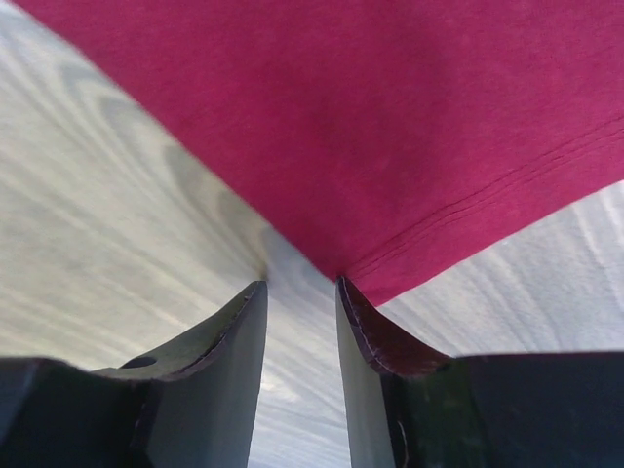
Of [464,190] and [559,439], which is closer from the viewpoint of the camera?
[559,439]

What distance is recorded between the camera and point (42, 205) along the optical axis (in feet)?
0.41

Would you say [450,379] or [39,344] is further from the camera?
[39,344]

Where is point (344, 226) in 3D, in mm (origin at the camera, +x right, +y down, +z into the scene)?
(11, -4, 138)

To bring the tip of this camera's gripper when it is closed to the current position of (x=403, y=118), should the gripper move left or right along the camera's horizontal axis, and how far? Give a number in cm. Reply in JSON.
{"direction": "right", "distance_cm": 3.1}

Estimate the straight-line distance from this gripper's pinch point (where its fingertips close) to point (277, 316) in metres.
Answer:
0.03

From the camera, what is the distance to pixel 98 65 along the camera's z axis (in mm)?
98

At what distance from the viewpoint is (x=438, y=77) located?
4.13 inches

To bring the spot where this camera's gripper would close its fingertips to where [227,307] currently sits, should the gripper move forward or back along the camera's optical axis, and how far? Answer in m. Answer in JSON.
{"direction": "back", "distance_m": 0.038}

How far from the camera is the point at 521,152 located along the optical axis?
0.12 metres

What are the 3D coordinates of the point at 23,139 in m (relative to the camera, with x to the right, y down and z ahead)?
(-0.083, -0.028, 0.109)

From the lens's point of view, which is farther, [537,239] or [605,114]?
[537,239]

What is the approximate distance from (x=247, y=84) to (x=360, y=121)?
33 mm

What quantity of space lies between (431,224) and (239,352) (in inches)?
3.25

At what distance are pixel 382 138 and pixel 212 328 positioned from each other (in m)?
0.07

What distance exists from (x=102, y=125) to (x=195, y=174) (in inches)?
1.12

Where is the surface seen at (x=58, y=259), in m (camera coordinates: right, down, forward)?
(-0.094, 0.008, 0.139)

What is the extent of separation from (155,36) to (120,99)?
0.81 inches

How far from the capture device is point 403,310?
17.1 cm

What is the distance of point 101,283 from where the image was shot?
0.15 meters

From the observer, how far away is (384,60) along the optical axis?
0.10m

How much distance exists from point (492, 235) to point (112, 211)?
0.444 ft

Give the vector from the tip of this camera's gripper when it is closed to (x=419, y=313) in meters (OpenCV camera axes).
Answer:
(0.053, 0.015, 0.024)

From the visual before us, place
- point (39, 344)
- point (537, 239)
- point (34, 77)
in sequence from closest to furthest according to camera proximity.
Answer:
point (34, 77), point (537, 239), point (39, 344)

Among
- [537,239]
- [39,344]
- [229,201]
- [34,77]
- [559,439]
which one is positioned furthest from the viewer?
[39,344]

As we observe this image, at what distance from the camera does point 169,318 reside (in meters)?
0.17

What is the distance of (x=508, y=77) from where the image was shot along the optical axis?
10.6 cm
